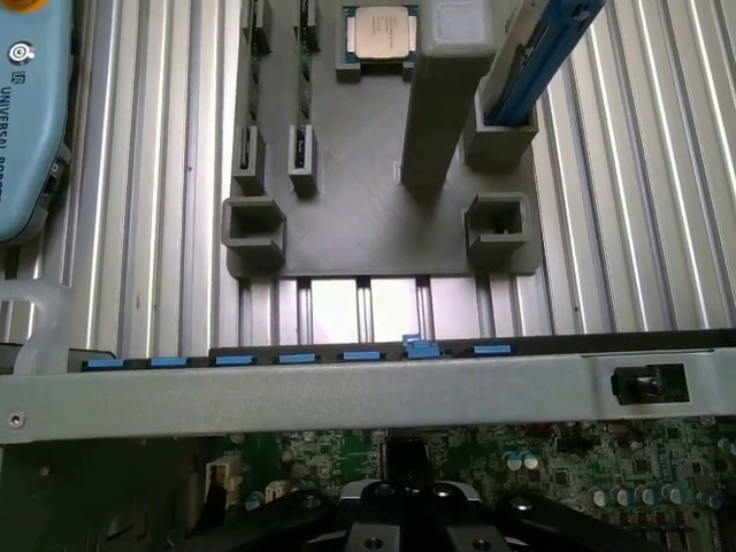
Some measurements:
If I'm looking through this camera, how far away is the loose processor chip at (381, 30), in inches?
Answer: 12.5
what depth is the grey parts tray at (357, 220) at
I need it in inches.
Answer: 12.0
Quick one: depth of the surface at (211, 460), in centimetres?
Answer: 25.6
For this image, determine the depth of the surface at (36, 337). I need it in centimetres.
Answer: 14.9
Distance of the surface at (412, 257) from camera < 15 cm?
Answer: No.
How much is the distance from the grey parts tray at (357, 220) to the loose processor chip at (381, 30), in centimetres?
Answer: 13.8
